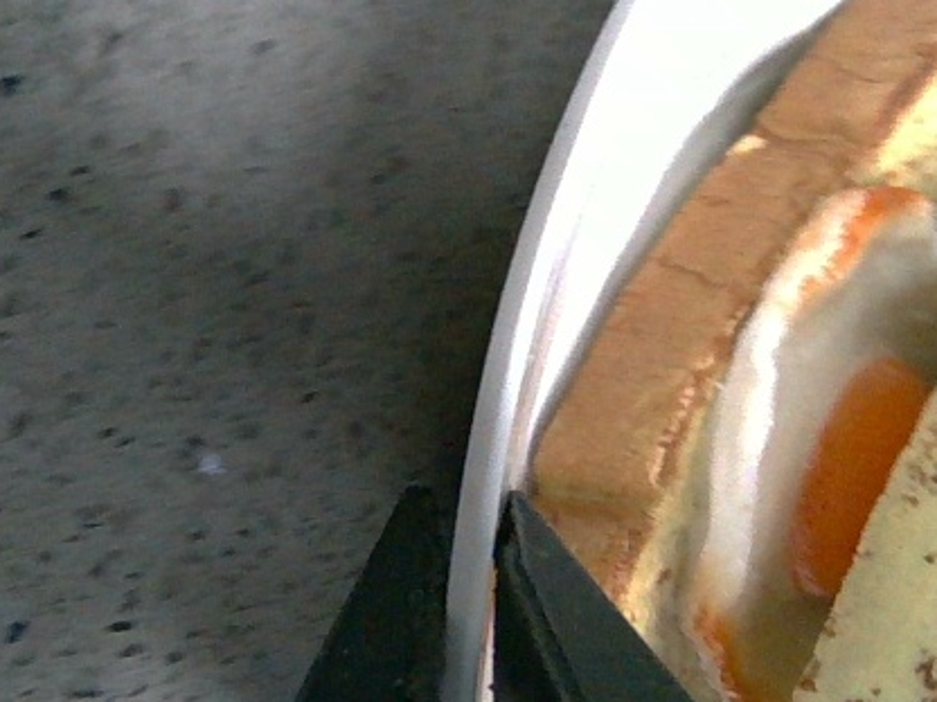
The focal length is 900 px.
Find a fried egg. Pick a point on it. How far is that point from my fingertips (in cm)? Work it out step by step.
Where the fingertips would meet: pixel (442, 549), depth: about 10.2 cm
Fried egg: pixel (850, 460), depth: about 12.4 cm
Forward = object depth - fingertip depth = 12.4 - 10.2 = 2.2 cm
Right of the fingertips: about 5.9 cm
Down from the fingertips: about -0.7 cm
Total distance = sqrt(forward^2 + right^2 + down^2) = sqrt(2.2^2 + 5.9^2 + (-0.7)^2) = 6.3 cm
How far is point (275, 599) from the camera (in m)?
0.12
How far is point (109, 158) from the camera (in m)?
0.09
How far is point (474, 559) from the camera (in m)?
0.09
